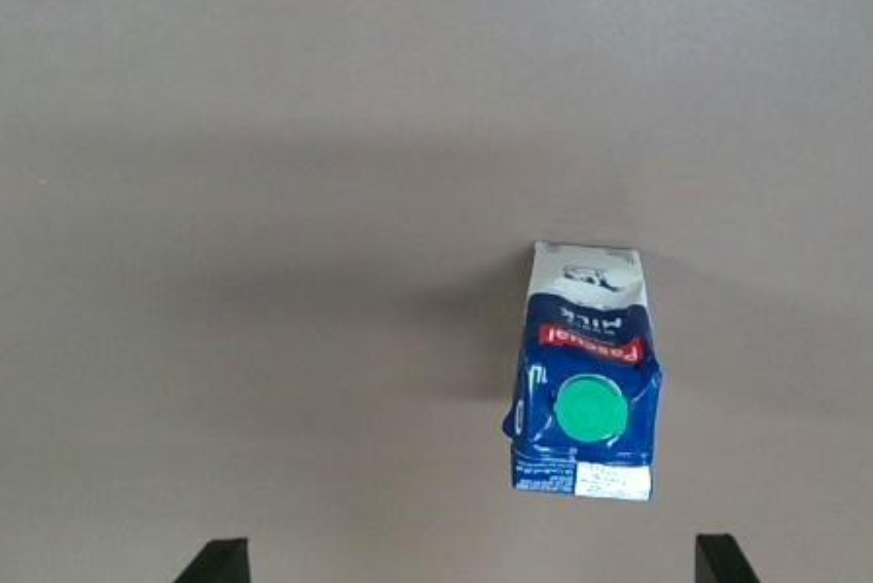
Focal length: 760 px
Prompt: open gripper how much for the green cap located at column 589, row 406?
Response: 3.3 cm

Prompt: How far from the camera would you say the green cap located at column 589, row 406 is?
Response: 36.4 cm

